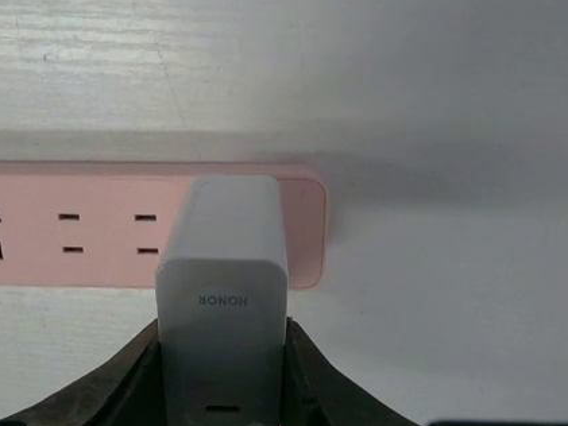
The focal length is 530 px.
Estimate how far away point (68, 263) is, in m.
0.20
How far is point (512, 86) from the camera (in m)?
0.19
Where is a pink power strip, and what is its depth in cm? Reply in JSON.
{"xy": [24, 224], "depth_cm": 19.2}
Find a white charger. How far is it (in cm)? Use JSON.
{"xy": [223, 268], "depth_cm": 11.7}
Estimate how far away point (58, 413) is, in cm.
8.3
